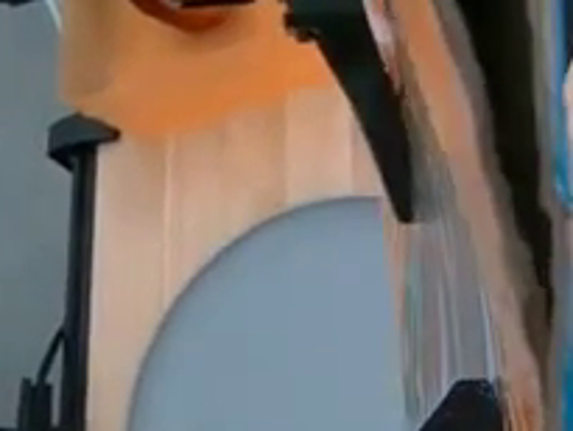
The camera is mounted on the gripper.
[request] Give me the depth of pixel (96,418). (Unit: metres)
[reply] Around 0.599 m.
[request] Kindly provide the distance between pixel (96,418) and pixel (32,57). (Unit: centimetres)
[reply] Around 156.4 cm.
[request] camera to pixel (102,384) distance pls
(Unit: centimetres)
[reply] Around 60.8 cm.
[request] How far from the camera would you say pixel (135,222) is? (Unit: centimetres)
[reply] Around 65.1 cm.
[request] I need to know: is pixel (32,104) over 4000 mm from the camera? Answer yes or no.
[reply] No.
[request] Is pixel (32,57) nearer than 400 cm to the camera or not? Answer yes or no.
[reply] Yes.
